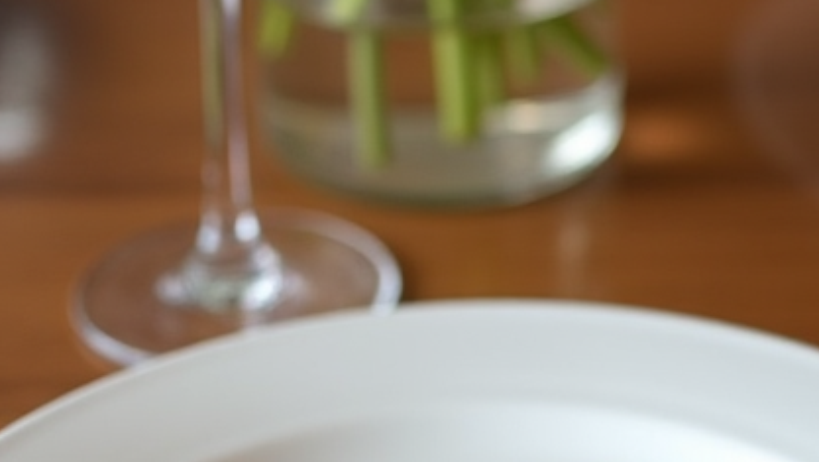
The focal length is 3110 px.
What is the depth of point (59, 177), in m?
0.751
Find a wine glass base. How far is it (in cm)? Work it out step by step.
Position in the image: (173, 325)
Edge pixels: (73, 313), (391, 256)
Span in the image = √((391 − 73)² + (313 − 256)²) = 323 px
Real span ≈ 7.2 cm
Distance = focal length × real span / span in the image = 3110 × 7.2 / 323 = 69.3 cm
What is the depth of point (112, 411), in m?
0.608
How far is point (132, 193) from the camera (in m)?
0.745
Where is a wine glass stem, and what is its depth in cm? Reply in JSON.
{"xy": [226, 140], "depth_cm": 68.4}
